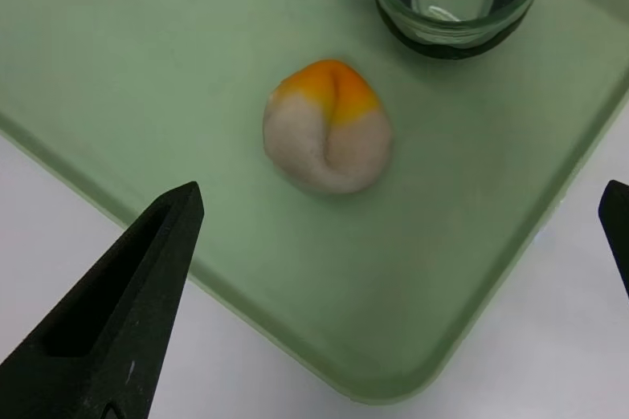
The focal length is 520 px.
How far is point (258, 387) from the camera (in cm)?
26.6
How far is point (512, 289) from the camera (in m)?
0.254
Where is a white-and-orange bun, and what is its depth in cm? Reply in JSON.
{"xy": [327, 124], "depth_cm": 23.1}
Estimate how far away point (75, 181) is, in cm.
28.7
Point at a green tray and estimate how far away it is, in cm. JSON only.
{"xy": [112, 38], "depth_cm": 29.0}
